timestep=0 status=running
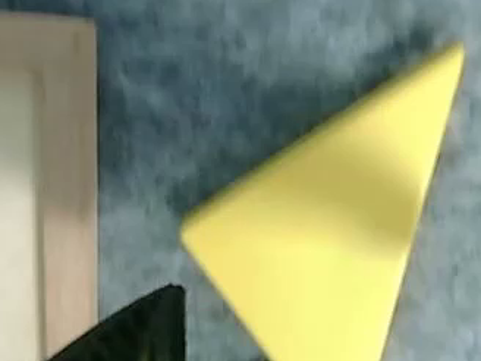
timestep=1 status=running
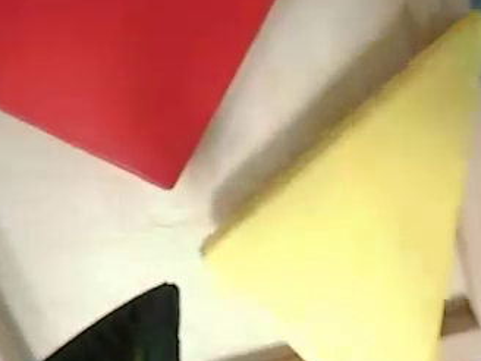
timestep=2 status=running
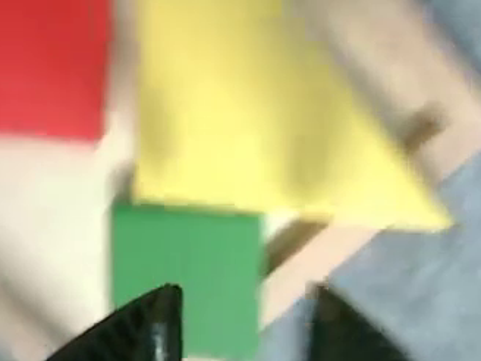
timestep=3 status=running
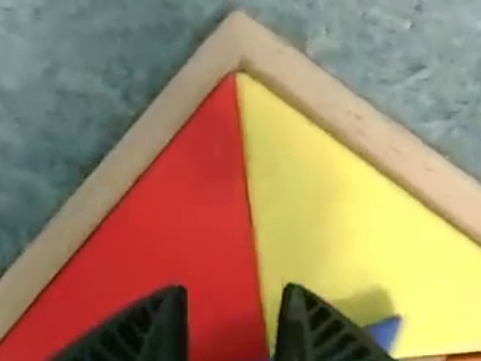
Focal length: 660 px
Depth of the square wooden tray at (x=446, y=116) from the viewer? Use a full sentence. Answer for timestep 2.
In camera coordinates, the square wooden tray at (x=446, y=116) has a depth of 5.7 inches.
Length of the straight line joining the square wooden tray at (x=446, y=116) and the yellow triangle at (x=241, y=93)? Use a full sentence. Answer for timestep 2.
Taking depth into account, the square wooden tray at (x=446, y=116) and the yellow triangle at (x=241, y=93) are 1.8 inches apart.
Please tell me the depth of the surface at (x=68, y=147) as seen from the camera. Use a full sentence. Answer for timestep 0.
Relative to the camera, the surface at (x=68, y=147) sits at a depth of 5.5 inches.
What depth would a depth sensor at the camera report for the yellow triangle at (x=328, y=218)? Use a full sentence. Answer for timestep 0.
Looking through the camera, the yellow triangle at (x=328, y=218) is about 5.4 inches away.
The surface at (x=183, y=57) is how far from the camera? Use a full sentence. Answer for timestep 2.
The camera sees the surface at (x=183, y=57) at a depth of 5.5 inches.
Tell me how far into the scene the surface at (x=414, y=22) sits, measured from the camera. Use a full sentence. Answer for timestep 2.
From the lens, the surface at (x=414, y=22) is about 5.5 inches away.
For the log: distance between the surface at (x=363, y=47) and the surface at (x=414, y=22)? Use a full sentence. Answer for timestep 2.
In the real scene, the surface at (x=363, y=47) and the surface at (x=414, y=22) are separated by 0.4 inches, point to point.
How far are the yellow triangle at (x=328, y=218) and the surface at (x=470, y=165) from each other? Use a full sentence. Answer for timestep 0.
The Euclidean distance from the yellow triangle at (x=328, y=218) to the surface at (x=470, y=165) measures 1.3 inches.
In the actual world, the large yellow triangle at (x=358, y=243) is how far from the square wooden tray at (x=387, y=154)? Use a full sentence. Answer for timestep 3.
Between the large yellow triangle at (x=358, y=243) and the square wooden tray at (x=387, y=154), the distance is 0.9 inches.
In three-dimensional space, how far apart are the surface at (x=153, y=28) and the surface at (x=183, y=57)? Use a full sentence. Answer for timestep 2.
The 3D distance between the surface at (x=153, y=28) and the surface at (x=183, y=57) comes to 0.3 inches.
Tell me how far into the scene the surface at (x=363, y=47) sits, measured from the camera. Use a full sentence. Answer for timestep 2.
Along the camera's viewing axis, the surface at (x=363, y=47) is 5.6 inches out.
